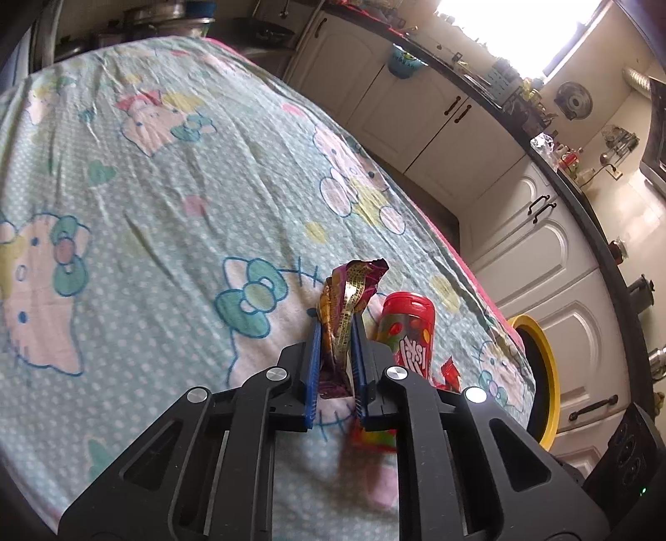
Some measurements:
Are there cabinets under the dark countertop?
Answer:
Yes, white ones with dark handles.
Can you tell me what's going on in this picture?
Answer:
In a kitchen with white cabinets, a black gripper holds a shiny crumpled wrapper over a table with a cartoon-print cloth, near a red-capped container.
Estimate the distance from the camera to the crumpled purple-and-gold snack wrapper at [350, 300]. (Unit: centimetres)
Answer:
12
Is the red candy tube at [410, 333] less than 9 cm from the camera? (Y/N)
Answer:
N.
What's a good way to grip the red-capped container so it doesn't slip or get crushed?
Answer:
Close the jaws gently around the middle of its sides and lift it steadily upright.
